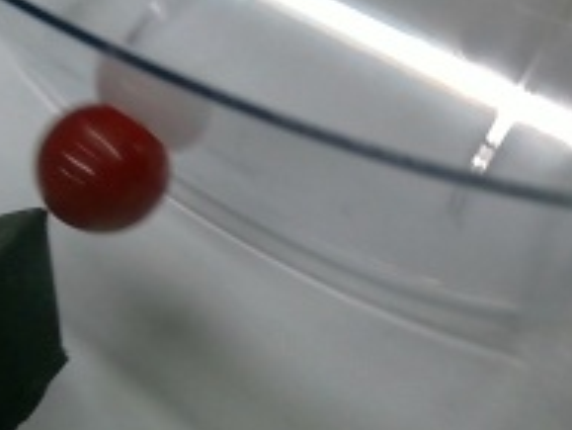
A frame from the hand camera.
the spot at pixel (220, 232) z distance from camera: 12.0 centimeters
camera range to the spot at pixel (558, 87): 12.5 centimeters
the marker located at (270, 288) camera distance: can't see any marker
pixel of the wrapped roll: wrapped roll not found
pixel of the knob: (102, 164)
